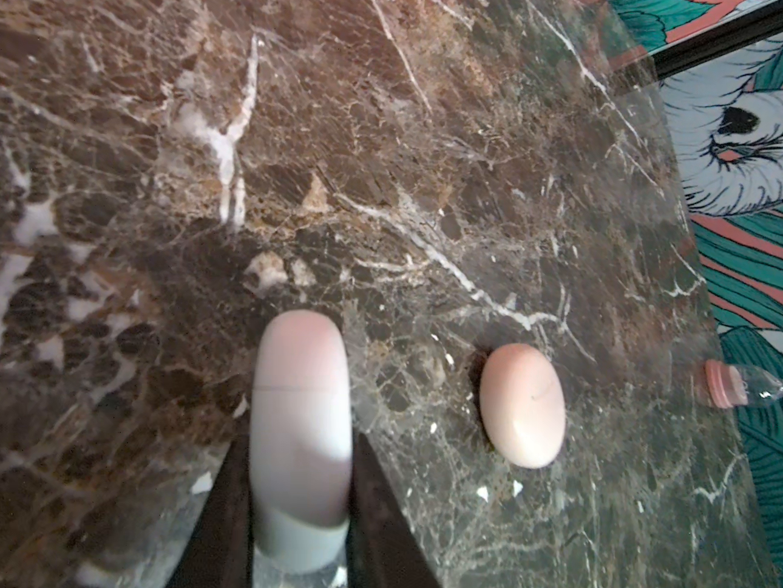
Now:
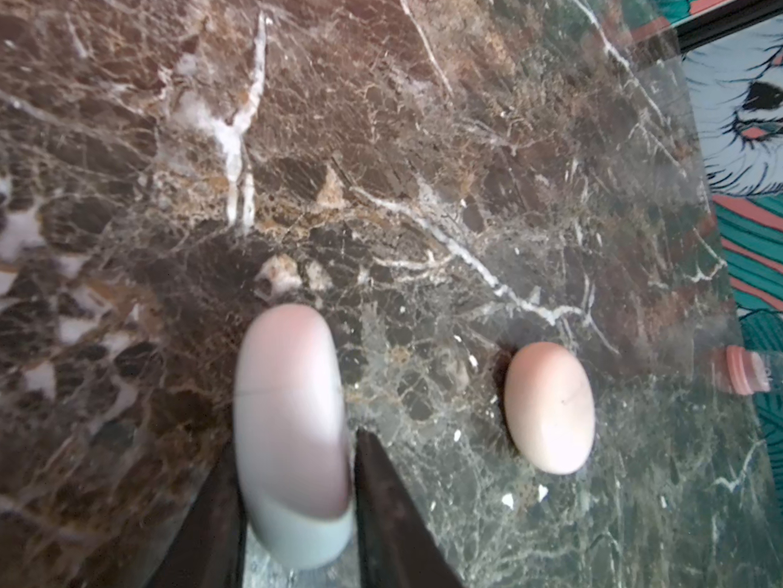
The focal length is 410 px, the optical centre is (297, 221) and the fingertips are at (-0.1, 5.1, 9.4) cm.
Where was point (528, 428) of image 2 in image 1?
[503, 424]
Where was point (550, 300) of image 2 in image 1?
[526, 307]
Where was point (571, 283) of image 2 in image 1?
[547, 292]
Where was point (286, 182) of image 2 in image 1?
[274, 187]
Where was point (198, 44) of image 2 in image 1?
[196, 62]
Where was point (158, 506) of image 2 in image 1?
[152, 472]
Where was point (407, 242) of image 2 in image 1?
[387, 246]
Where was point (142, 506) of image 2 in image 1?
[138, 471]
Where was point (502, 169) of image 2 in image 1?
[479, 182]
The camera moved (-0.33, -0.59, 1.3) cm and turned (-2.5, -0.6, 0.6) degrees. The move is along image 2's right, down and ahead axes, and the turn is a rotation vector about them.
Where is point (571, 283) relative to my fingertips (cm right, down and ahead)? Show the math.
Same point in image 1: (547, 292)
Lens distortion: small
Without the rotation = (547, 292) rotated by (2.5, 0.6, -0.6) degrees = (552, 271)
Disparity in x = 552 - 571 = -19 px
Pixels from centre = 552 - 297 = 255 px
Depth = (focal length * move right - pixels from centre * move ahead) / disparity = (410 * (-0.33) - 255 * 1.3) / (-19) = (-135.3 - 331.5) / (-19) = -466.8 / (-19) = 24.6 cm
Right of the camera ≈ 16.5 cm
Down from the camera ≈ 3.5 cm
From the fingertips = (right, down, depth) - fingertips = (16.5, 3.5, 24.6) - (-0.1, 5.1, 9.4) = (16.6, -1.6, 15.2) cm
If I closed now, would that point be between the fingertips? no
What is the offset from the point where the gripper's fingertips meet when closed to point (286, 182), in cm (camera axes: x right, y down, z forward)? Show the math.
Same point in image 1: (274, 187)
Lens distortion: small
Without the rotation = (274, 187) rotated by (2.5, 0.6, -0.6) degrees = (278, 169)
Disparity in y = 169 - 182 = -13 px
Pixels from centre = 169 - 221 = -52 px
Depth = (focal length * move down - pixels from centre * move ahead) / disparity = (410 * (-0.59) - (-52) * 1.3) / (-13) = (-241.9 - (-67.6)) / (-13) = -174.3 / (-13) = 13.4 cm
Right of the camera = (x - centre x) * depth / focal length = (286 - 297) * 13.4 / 410 = -0.4 cm
Down from the camera = (y - centre y) * depth / focal length = (182 - 221) * 13.4 / 410 = -1.3 cm
From the fingertips = (right, down, depth) - fingertips = (-0.4, -1.3, 13.4) - (-0.1, 5.1, 9.4) = (-0.3, -6.4, 4.0) cm
If I closed now, would that point be between the fingertips? no
